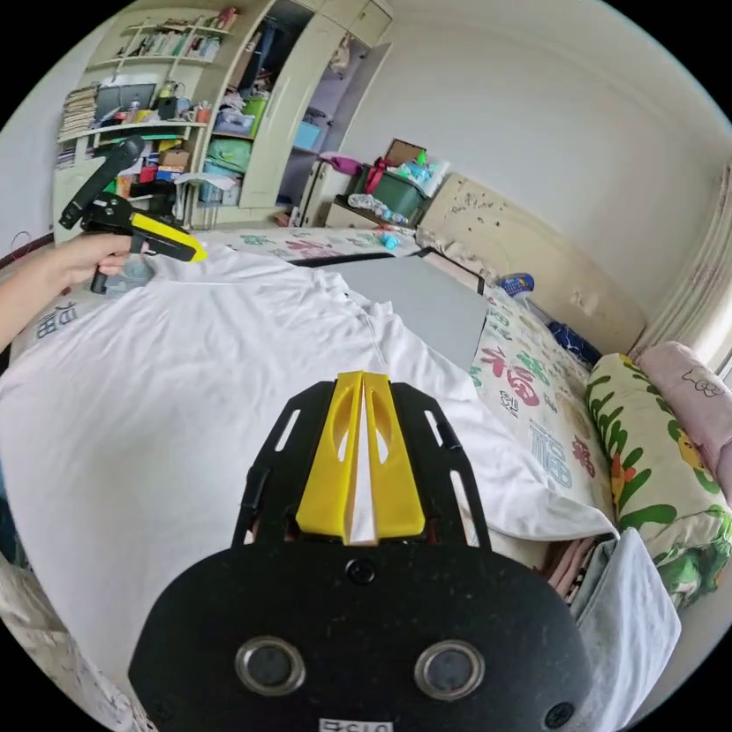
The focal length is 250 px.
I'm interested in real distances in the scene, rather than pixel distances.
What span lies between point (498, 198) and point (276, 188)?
2964 millimetres

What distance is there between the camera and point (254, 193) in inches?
110.81

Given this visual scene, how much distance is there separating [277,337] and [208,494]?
1.127 ft

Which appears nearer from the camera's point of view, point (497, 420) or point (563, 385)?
point (497, 420)

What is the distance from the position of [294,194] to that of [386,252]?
119.77 inches

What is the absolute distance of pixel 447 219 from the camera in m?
2.518

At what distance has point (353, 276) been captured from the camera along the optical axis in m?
0.938

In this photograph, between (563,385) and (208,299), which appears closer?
(208,299)

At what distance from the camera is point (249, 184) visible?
2653 mm

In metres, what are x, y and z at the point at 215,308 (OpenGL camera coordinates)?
(-0.348, 0.136, -0.510)

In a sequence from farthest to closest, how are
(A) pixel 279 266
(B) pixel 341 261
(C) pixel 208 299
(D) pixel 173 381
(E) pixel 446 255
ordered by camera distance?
(E) pixel 446 255, (B) pixel 341 261, (A) pixel 279 266, (C) pixel 208 299, (D) pixel 173 381

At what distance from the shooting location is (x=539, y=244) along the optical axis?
213.8cm

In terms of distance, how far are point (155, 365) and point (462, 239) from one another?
9.744 feet

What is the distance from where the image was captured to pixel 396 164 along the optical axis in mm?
2508

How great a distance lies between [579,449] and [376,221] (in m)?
2.470

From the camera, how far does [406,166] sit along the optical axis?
229.2cm

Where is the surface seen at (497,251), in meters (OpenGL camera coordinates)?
(1.445, 1.277, -2.364)

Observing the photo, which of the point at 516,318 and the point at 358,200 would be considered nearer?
the point at 516,318

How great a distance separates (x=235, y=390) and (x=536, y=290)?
115.44 inches

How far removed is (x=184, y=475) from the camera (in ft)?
0.832

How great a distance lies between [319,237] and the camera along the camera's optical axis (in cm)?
128.4

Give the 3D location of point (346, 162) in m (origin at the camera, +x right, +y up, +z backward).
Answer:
(-0.235, 2.500, -2.460)

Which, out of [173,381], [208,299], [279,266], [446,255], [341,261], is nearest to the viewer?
[173,381]
